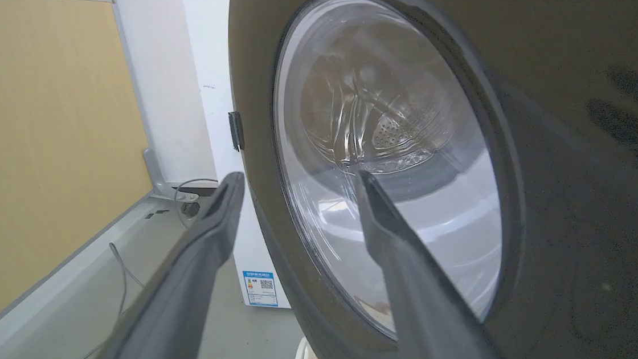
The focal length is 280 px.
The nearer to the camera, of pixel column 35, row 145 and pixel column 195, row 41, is pixel column 195, row 41.
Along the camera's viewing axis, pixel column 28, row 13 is 59.3 centimeters out.
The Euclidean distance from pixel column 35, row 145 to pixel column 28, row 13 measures 33.5 centimeters.
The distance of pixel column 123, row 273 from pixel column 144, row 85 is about 65.1 centimeters.
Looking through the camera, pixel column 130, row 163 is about 96.4 centimeters away.
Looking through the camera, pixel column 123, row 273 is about 81.6 centimeters away.
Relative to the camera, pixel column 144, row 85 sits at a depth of 95.9 centimeters.
